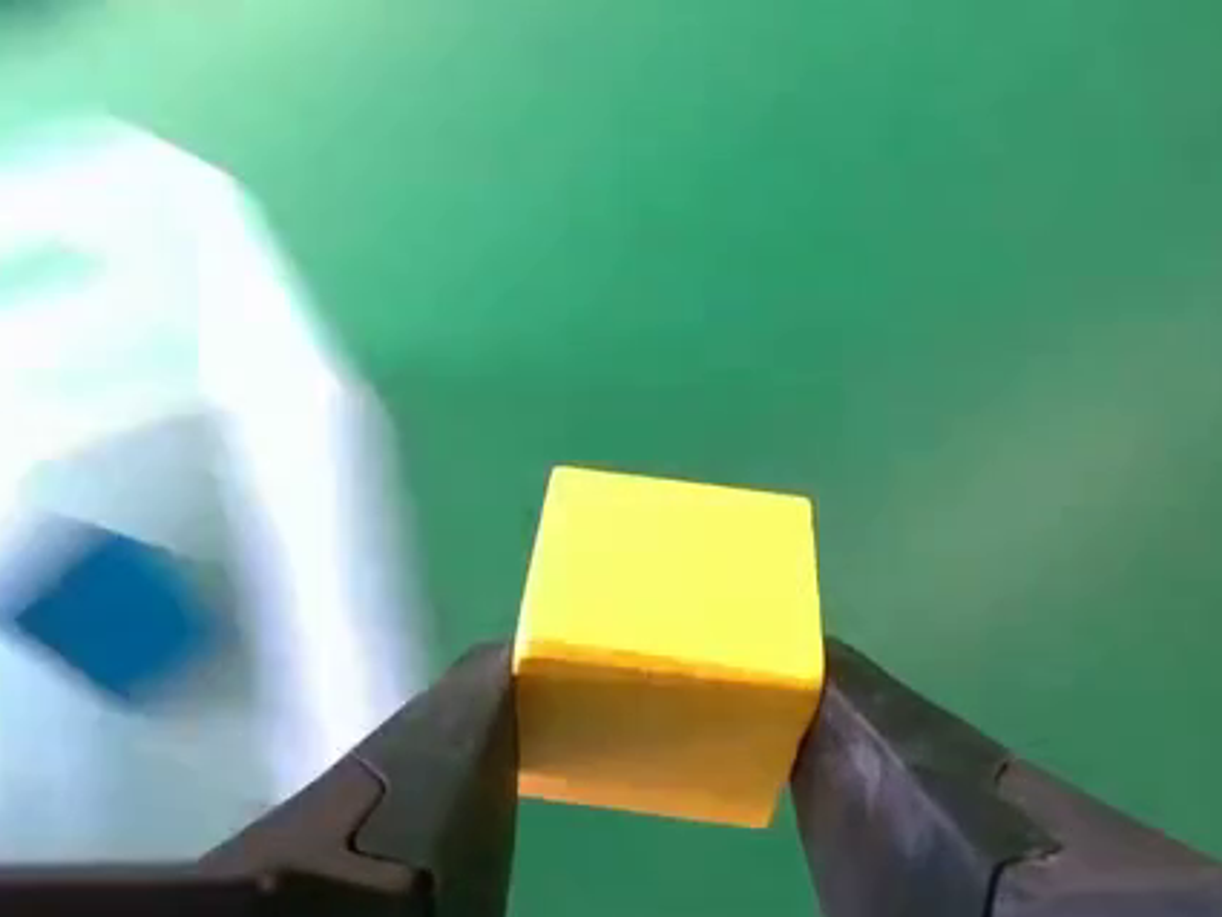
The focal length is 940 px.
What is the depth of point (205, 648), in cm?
22.1
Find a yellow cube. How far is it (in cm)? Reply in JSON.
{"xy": [671, 639], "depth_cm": 8.9}
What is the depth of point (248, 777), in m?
0.215
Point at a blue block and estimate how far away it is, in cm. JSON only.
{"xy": [104, 602], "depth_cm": 21.8}
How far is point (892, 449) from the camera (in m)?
0.209
